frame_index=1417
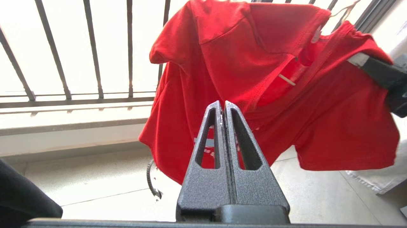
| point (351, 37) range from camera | 28.9cm |
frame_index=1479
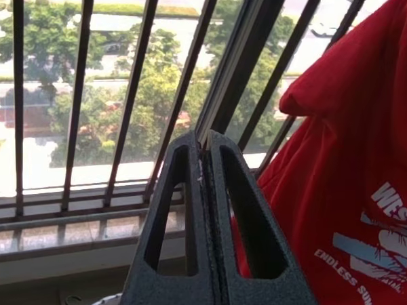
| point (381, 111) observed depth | 53.0cm |
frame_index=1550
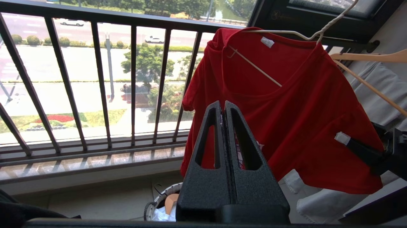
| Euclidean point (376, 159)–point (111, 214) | 127.4cm |
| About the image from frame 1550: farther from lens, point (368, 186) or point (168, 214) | Point (168, 214) |
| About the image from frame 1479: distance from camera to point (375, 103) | 53.5cm |
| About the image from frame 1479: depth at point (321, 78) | 54.6cm |
